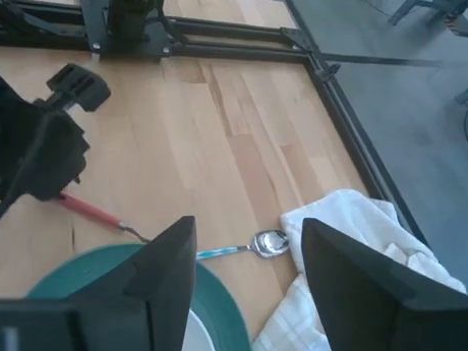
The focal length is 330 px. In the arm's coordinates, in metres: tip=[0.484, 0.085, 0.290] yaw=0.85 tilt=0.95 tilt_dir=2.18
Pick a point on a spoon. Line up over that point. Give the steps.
Spoon: pixel (267, 241)
Where the gripper would land: (141, 338)
Error right in the picture ≈ 0.150 m
Error up in the picture ≈ 0.123 m
Picture right, in the arm's axes = (cos(yaw), sin(yaw)) = (cos(0.85), sin(0.85)) = (0.660, 0.751)
Picture up, in the arm's axes = (-sin(yaw), cos(yaw)) = (-0.751, 0.660)
Move = error right × picture right + error up × picture up = 0.150 × (0.660, 0.751) + 0.123 × (-0.751, 0.660) = (0.007, 0.194) m
New position = tip + move = (0.484, 0.085) + (0.007, 0.194) = (0.491, 0.279) m
Distance to move = √(0.007² + 0.194²) = 0.194 m
Lined up to begin with (within 0.02 m)? 0.194 ≥ 0.02, so no
